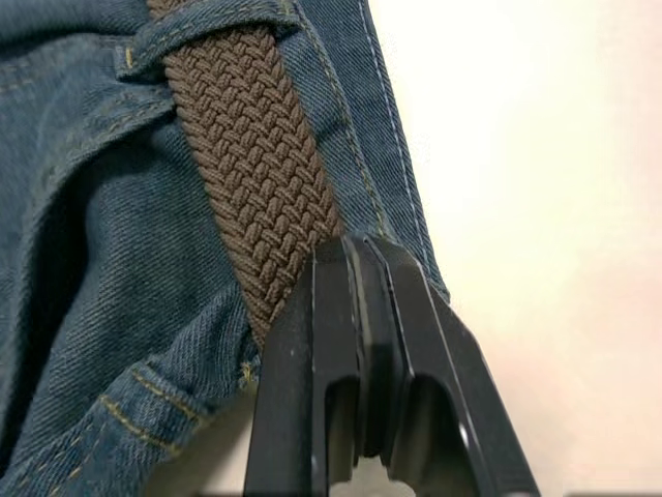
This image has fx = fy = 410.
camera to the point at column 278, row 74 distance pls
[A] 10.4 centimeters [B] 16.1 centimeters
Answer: A
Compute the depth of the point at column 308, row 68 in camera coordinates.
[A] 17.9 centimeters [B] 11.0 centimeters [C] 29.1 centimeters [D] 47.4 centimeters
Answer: B
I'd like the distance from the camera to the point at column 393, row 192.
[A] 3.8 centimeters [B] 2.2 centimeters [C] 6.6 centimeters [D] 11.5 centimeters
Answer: D
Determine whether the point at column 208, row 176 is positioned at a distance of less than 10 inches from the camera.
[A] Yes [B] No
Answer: A
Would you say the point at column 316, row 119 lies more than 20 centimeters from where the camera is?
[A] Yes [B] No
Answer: B
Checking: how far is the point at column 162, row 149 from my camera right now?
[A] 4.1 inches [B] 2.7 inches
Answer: A
